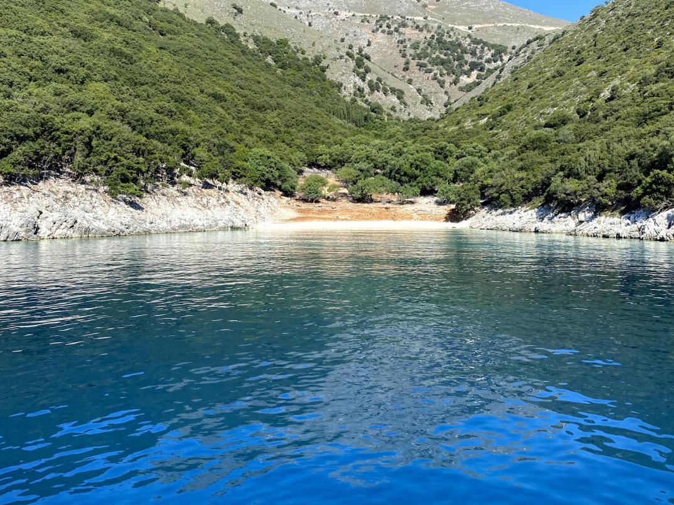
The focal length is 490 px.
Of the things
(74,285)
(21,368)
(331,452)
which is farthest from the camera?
(74,285)

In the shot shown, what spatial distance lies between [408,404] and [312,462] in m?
3.53

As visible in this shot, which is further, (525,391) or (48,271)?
(48,271)

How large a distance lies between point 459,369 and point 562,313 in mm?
9887

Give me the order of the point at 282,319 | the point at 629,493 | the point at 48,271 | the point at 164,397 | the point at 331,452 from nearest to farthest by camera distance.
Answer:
the point at 629,493 → the point at 331,452 → the point at 164,397 → the point at 282,319 → the point at 48,271

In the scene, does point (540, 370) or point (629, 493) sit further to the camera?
point (540, 370)

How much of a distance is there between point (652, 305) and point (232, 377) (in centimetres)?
2083

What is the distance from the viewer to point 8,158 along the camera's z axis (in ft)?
233

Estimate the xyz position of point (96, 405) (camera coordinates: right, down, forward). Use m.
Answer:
(-6.00, 3.84, 12.42)

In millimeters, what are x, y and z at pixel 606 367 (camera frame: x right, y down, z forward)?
(8270, 3521, 14858)

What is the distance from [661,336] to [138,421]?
1809 centimetres

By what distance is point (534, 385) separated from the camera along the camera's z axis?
1342cm

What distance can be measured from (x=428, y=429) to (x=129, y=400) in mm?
7584

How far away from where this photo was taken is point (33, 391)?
1340 cm

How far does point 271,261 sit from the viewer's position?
42423mm

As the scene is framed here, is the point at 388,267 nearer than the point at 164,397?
No

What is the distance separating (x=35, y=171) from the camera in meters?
74.6

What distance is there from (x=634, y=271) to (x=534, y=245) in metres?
22.6

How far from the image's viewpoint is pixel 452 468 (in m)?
9.12

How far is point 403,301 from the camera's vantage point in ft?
83.0

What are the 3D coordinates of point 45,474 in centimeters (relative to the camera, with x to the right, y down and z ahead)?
(-531, 406, 908)

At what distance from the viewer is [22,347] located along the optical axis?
17.5 meters

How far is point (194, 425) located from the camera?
36.4 ft
